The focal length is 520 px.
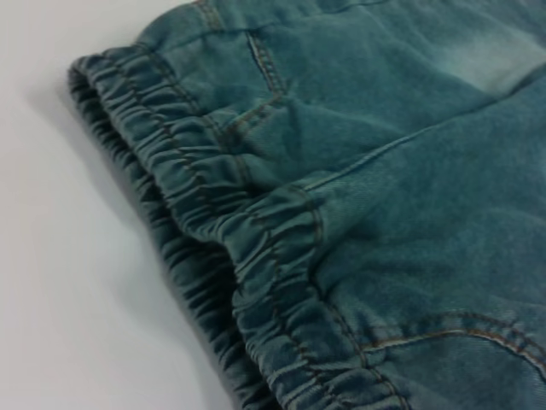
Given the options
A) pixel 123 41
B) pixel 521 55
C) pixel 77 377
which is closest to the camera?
pixel 77 377

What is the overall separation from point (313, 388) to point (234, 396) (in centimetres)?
3.0

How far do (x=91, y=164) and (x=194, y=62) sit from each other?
7.0 cm

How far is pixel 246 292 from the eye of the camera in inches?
7.89

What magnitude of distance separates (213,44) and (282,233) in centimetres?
11.3

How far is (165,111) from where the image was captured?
23.2 centimetres

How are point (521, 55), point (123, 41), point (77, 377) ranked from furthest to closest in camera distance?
point (521, 55) → point (123, 41) → point (77, 377)

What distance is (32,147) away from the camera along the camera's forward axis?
23.3 cm

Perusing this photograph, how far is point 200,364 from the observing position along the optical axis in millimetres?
200

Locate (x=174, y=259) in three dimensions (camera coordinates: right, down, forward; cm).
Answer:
(-3.8, 2.1, 21.4)

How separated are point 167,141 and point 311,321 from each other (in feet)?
0.317

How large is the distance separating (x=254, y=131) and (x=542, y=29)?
0.334 metres

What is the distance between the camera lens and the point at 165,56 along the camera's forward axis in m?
0.248

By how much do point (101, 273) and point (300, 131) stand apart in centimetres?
11.5

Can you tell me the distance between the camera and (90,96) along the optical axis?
0.792 feet

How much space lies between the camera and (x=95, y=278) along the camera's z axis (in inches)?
8.10

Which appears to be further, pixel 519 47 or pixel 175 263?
pixel 519 47

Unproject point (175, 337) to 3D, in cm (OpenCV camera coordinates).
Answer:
(-3.6, 5.1, 20.2)

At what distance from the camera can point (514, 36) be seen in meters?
0.414

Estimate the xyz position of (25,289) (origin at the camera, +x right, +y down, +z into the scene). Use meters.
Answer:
(-0.090, 0.031, 0.195)

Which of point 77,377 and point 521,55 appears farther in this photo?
point 521,55

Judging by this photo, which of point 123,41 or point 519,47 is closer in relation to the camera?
point 123,41

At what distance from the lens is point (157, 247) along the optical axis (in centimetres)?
21.9
